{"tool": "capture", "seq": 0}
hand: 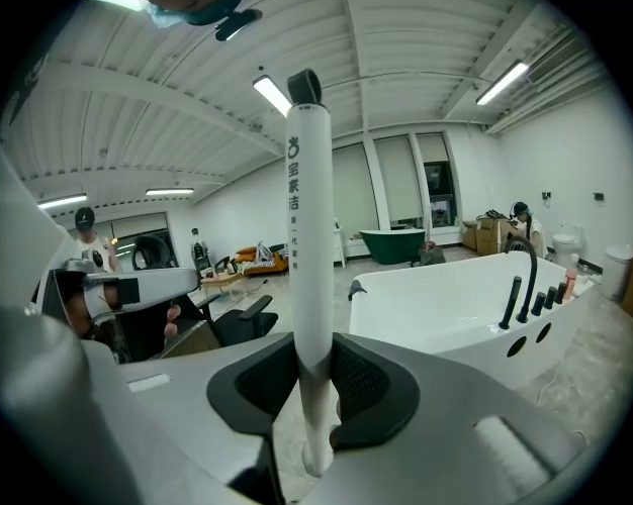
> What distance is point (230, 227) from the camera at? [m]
approximately 4.03 m
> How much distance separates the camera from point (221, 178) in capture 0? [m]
approximately 3.37 m
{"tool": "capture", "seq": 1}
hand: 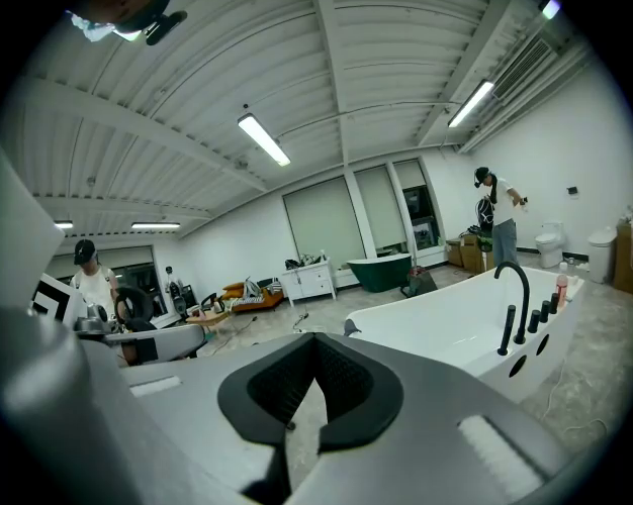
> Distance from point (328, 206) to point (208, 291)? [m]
approximately 4.23 m
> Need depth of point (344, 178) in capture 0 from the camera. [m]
approximately 3.09 m
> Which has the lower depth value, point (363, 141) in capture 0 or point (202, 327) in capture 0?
point (202, 327) in capture 0
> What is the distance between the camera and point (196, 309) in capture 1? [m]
approximately 2.27 m
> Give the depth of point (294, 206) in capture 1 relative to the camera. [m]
approximately 3.50 m
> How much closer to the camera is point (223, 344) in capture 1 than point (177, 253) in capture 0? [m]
1.79 m
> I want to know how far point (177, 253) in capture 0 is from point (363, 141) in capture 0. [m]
approximately 5.79 m
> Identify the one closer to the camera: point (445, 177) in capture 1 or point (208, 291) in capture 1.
point (445, 177) in capture 1
